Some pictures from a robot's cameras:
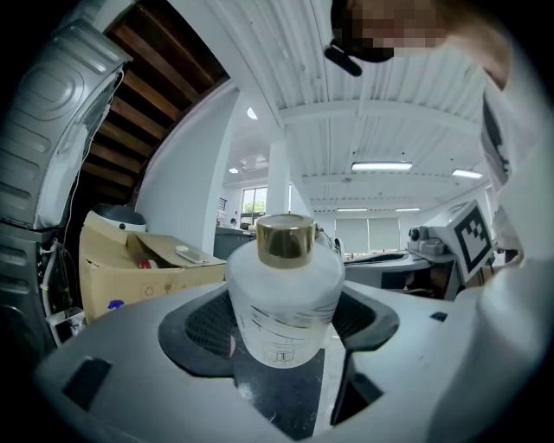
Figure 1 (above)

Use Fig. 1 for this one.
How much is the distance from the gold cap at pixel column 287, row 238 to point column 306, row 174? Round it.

332 cm

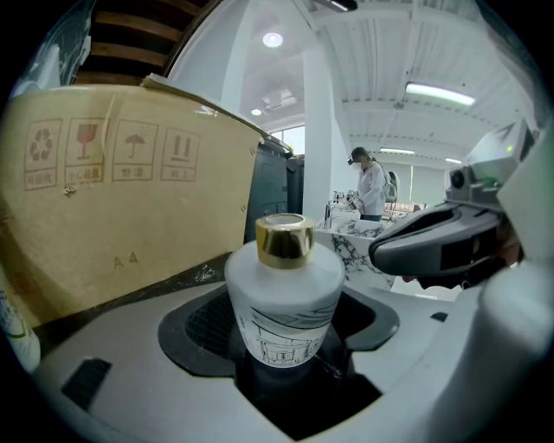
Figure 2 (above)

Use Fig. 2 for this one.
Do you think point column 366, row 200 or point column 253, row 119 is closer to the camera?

point column 366, row 200

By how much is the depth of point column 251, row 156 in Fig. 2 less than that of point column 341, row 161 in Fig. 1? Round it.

217 cm

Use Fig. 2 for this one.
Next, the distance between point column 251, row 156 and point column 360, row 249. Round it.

57 cm

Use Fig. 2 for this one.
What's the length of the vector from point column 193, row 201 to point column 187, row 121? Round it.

11 cm

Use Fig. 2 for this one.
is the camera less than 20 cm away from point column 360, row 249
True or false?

false

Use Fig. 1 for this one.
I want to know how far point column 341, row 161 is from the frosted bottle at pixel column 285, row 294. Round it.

299 cm

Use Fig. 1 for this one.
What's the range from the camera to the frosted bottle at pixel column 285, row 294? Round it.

7 cm

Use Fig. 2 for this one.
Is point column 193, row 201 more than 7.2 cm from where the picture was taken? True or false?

true

